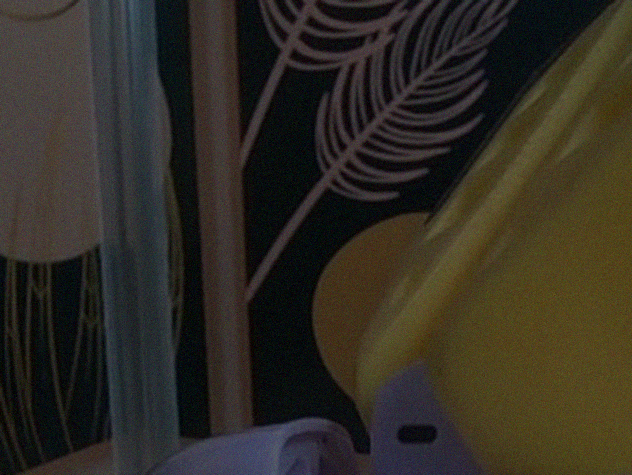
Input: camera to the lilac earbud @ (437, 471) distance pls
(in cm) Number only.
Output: 8.1
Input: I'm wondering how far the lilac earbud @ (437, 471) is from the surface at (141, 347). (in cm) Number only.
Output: 81.7
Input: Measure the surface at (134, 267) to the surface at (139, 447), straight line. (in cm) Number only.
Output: 16.1
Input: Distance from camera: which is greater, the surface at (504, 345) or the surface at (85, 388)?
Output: surface at (85, 388)
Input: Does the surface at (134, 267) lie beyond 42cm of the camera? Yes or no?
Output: yes
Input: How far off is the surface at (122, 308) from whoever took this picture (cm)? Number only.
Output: 87.5
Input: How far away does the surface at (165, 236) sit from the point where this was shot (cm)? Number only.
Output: 87.7
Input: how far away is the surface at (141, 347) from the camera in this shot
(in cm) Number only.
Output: 87.7
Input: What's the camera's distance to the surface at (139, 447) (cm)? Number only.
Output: 88.0
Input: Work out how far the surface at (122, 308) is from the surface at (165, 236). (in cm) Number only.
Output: 7.4
